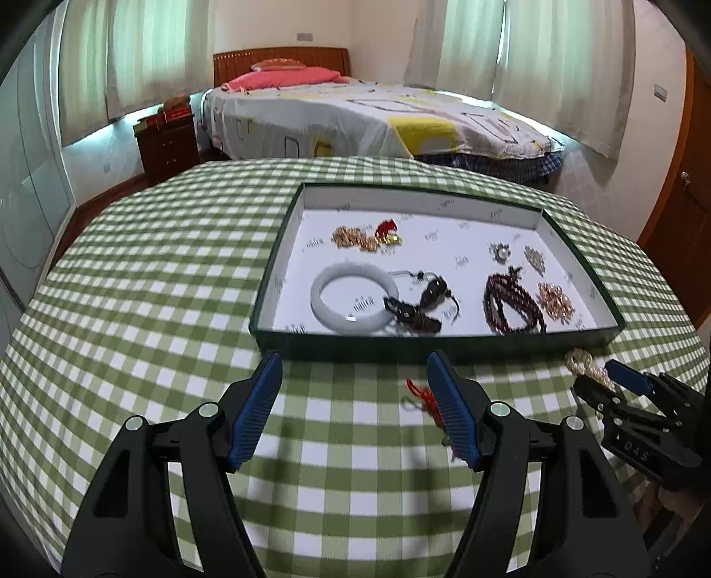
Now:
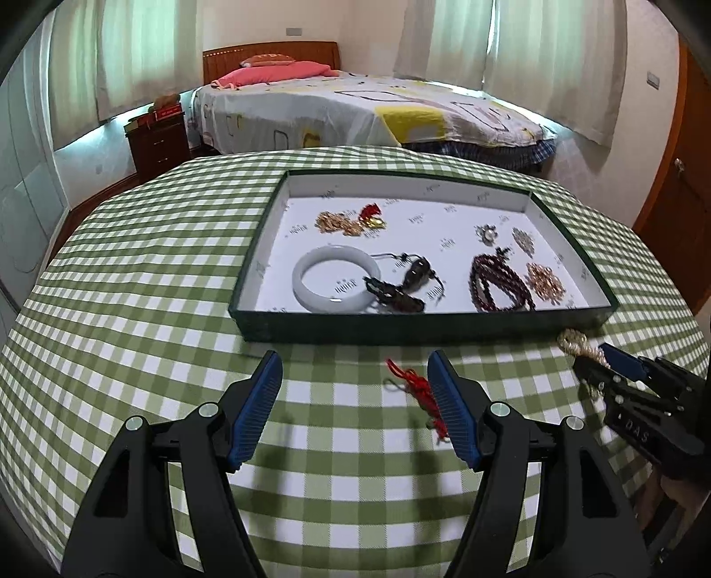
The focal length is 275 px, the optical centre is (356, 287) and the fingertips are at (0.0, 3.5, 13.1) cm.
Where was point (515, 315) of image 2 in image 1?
[526, 336]
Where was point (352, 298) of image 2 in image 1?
[370, 317]
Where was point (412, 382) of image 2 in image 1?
[429, 401]
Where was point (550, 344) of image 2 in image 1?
[559, 363]
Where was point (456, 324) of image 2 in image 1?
[470, 344]
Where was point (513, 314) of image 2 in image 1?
[525, 335]
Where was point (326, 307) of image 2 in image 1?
[344, 324]
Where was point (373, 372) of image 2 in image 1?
[391, 391]
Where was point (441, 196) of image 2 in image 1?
[455, 212]
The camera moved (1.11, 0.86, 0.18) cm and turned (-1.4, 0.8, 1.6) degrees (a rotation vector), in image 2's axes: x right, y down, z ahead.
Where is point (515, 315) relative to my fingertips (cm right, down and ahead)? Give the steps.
Match in image 1: (526, 336)
Lens distortion: too large to triangulate
Depth ≈ 16.0 cm
Right of the camera ≈ 10.6 cm
Down from the camera ≈ 1.8 cm
Offset = (right, down, depth) - fingertips = (10.6, 1.8, 16.0) - (0.0, 3.5, 13.1) = (10.6, -1.7, 2.9) cm
Between the fingers? no
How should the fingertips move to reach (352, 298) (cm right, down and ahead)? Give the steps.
Match in image 1: (370, 317)
Lens distortion: small
With the camera's turn undone = (370, 317) rotated by (1.4, -0.8, -1.6) degrees = (367, 310)
Parallax in x = 367 - 352 = 15 px
Pixels from centre = 367 - 356 = 11 px
Depth = (focal length · move right - pixels from centre · move ahead) / parallax = (275 · 1.11 - 11 · 0.18) / 15 = (305.25 - 1.98) / 15 = 303.27 / 15 = 20.2 cm
Right of the camera = (x - centre x) · depth / focal length = (352 - 356) · 20.2 / 275 = -0.3 cm
Down from the camera = (y - centre y) · depth / focal length = (298 - 287) · 20.2 / 275 = 0.8 cm
Offset = (right, down, depth) - fingertips = (-0.3, 0.8, 20.2) - (0.0, 3.5, 13.1) = (-0.3, -2.7, 7.1) cm
Between the fingers? no
